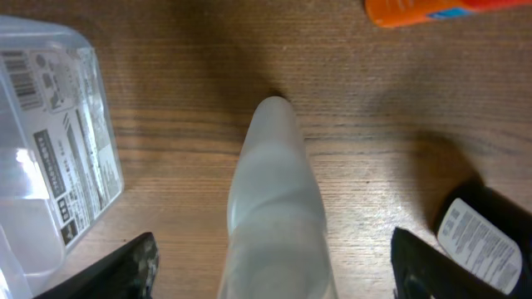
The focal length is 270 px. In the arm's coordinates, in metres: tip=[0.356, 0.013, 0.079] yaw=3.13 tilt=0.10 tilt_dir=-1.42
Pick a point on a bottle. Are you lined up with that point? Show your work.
Bottle: at (483, 227)
Spot straight below the gripper: (266, 157)
Error right in the picture ≈ 0.122 m
Error up in the picture ≈ -0.028 m
Picture right, in the arm's axes = (cos(yaw), sin(yaw)) = (cos(3.13), sin(3.13)) = (-1.000, 0.012)
Picture up, in the arm's axes = (-sin(yaw), cos(yaw)) = (-0.012, -1.000)
Move = error right * picture right + error up * picture up = 0.122 * (-1.000, 0.012) + (-0.028) * (-0.012, -1.000) = (-0.122, 0.029) m
New position = tip + move = (0.356, 0.013) + (-0.122, 0.029) = (0.234, 0.042) m
Length of the move = sqrt((-0.122)^2 + 0.029^2) = 0.125 m
Lined up (within 0.02 m)? 0.125 >= 0.02, so no
